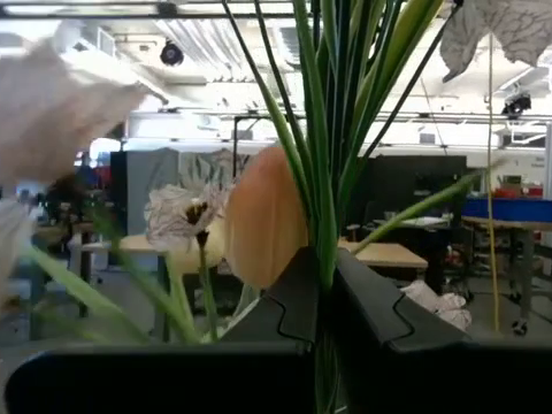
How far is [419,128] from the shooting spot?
4599mm

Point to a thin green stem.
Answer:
[323,236]

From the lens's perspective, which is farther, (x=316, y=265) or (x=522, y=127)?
(x=522, y=127)

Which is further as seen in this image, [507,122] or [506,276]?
[507,122]

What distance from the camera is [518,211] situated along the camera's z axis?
312.4 centimetres

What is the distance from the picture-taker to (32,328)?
288.4cm

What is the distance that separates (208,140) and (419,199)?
3068mm

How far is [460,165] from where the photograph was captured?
276.4cm

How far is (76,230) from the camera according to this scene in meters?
3.230

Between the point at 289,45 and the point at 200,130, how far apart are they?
1.885 m

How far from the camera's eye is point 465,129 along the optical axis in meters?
4.538

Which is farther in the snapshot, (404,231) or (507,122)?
(507,122)

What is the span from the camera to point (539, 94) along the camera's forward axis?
4.347 meters

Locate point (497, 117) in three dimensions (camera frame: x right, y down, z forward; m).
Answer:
(2.747, -1.106, 4.485)

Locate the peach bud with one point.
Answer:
(265, 219)

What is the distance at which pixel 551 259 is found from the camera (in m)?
3.496

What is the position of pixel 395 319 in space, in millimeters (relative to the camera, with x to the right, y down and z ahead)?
(21, 20, 64)

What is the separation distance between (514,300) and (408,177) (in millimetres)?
2048

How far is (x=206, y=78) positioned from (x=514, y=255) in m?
4.210
